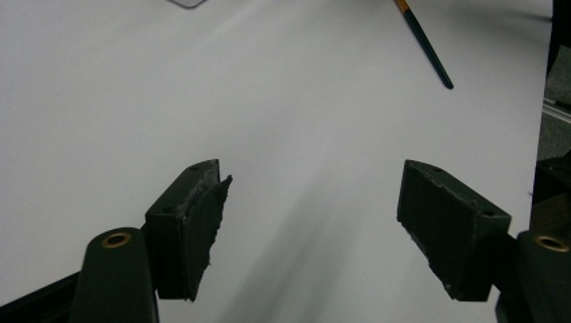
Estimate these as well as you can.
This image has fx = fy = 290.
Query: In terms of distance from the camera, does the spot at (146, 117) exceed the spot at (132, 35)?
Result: no
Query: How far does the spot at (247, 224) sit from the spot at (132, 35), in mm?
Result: 206 mm
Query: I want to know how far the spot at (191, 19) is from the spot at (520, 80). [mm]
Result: 315 mm
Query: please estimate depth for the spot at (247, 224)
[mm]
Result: 180 mm
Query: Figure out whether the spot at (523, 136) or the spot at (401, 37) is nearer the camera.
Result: the spot at (523, 136)
